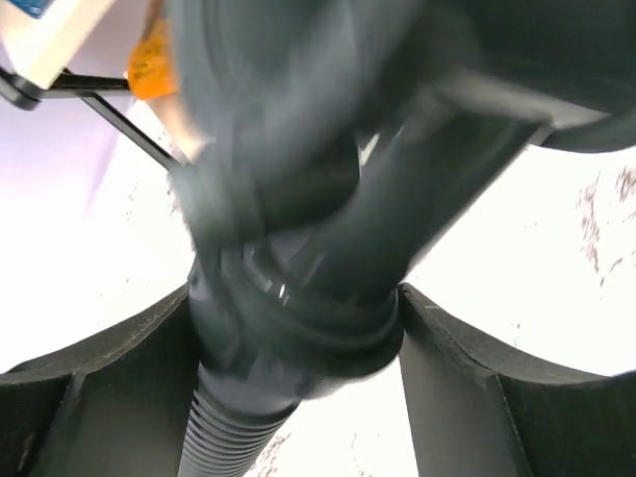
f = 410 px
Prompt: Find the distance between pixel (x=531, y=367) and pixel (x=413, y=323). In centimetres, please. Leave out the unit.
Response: 4.4

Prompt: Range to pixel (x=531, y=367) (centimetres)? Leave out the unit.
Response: 7.3

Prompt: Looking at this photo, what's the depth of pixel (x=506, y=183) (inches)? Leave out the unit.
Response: 14.6

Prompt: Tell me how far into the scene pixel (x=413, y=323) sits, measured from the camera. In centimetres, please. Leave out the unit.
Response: 11.5

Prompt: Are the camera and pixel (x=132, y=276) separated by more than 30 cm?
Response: yes

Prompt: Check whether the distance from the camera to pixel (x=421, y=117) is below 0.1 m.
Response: yes

